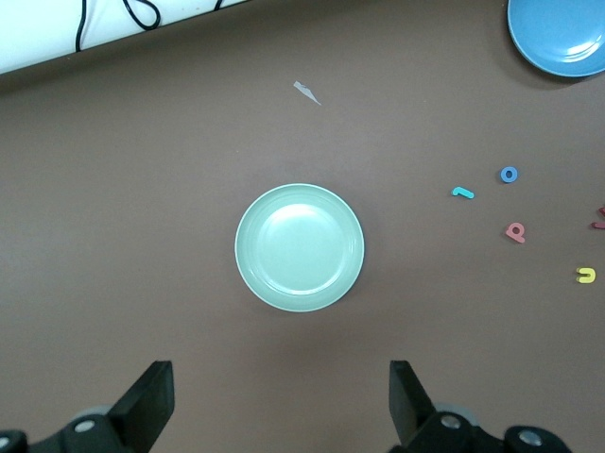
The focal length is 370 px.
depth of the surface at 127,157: 59.2 cm
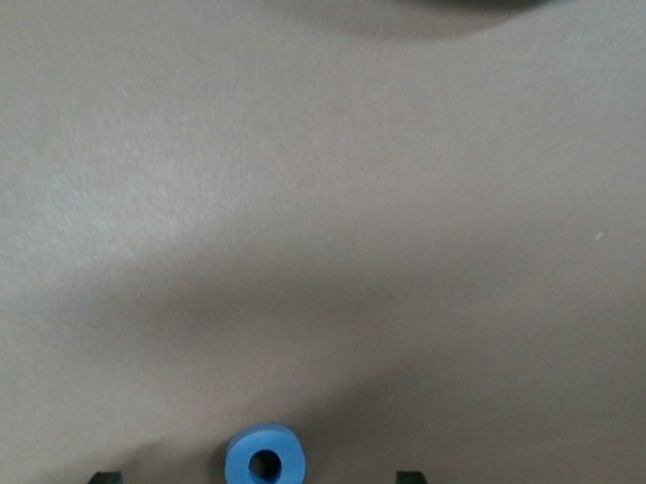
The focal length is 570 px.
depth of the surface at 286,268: 18.0 cm
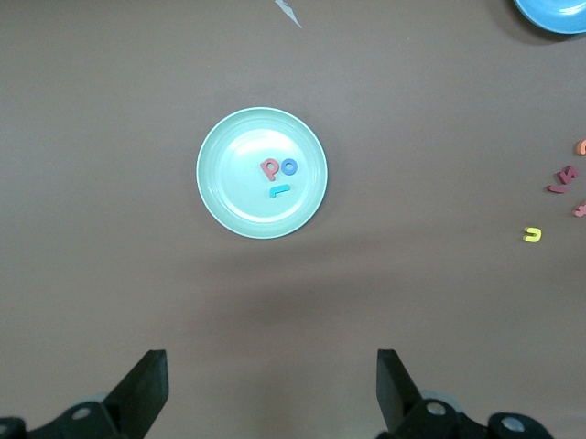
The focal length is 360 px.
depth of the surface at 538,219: 57.5 cm
